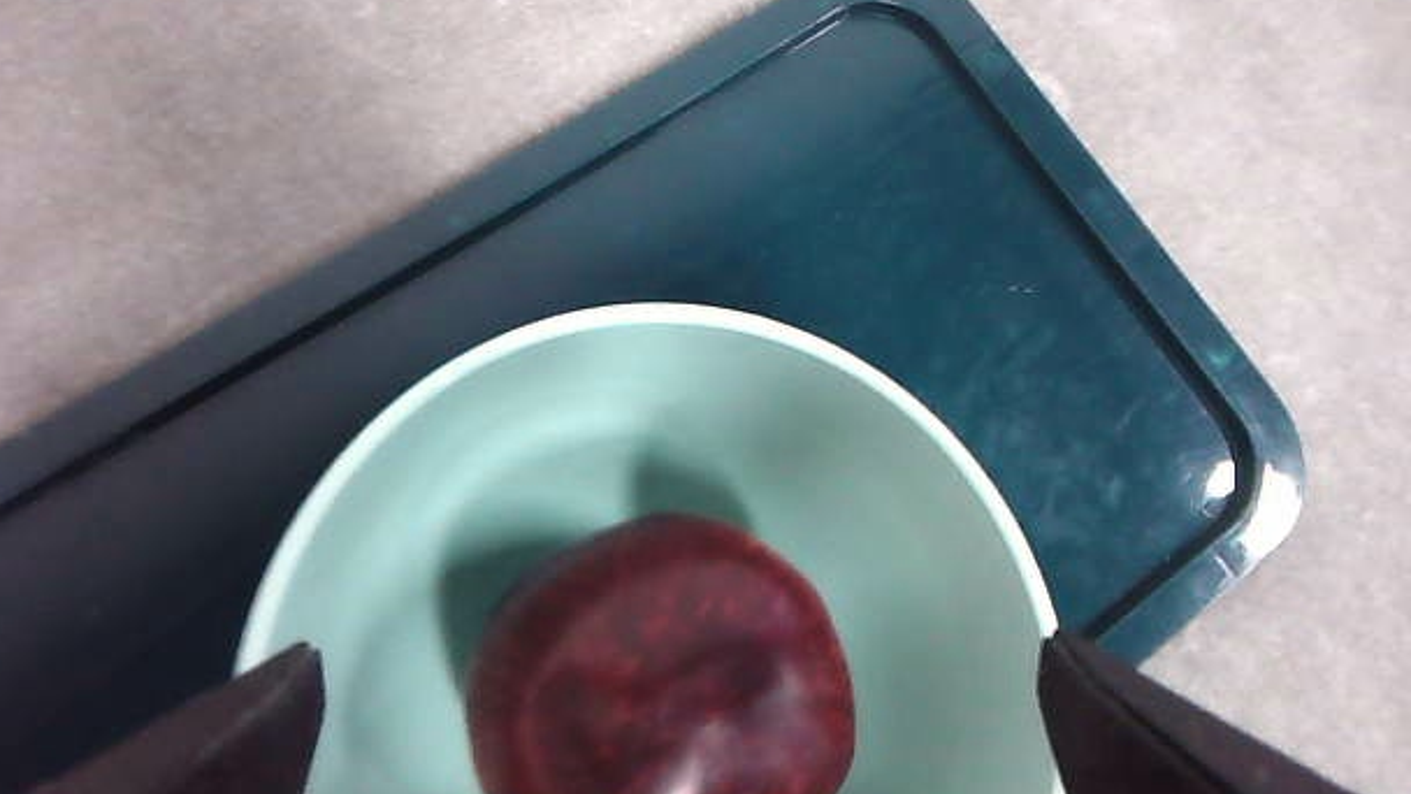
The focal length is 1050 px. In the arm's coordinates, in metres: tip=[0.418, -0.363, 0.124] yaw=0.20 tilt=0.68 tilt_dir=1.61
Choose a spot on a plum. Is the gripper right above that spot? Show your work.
Plum: at (662, 720)
Spot straight below the gripper: (665, 683)
Error right in the image ≈ -0.001 m
Error up in the image ≈ -0.005 m
Image right, in the arm's axes = (cos(yaw), sin(yaw)) = (cos(0.20), sin(0.20)) = (0.980, 0.199)
Image up, in the arm's axes = (-sin(yaw), cos(yaw)) = (-0.199, 0.980)
Move = error right · image right + error up · image up = -0.001 · (0.980, 0.199) + (-0.005) · (-0.199, 0.980) = (0.000, -0.005) m
Target = tip + move = (0.418, -0.363) + (0.000, -0.005) = (0.418, -0.368) m
Distance to move = √(0.000² + (-0.005)²) = 0.005 m
Lined up (within 0.02 m)? 0.005 < 0.02, so yes
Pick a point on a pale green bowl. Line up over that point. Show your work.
Pale green bowl: at (901, 528)
Spot straight below the gripper: (665, 683)
Error right in the image ≈ 0.042 m
Error up in the image ≈ 0.026 m
Image right, in the arm's axes = (cos(yaw), sin(yaw)) = (cos(0.20), sin(0.20)) = (0.980, 0.199)
Image up, in the arm's axes = (-sin(yaw), cos(yaw)) = (-0.199, 0.980)
Move = error right · image right + error up · image up = 0.042 · (0.980, 0.199) + 0.026 · (-0.199, 0.980) = (0.036, 0.034) m
Target = tip + move = (0.418, -0.363) + (0.036, 0.034) = (0.454, -0.329) m
Distance to move = √(0.036² + 0.034²) = 0.050 m
Lined up before moving (within 0.02 m)? 0.050 ≥ 0.02, so no
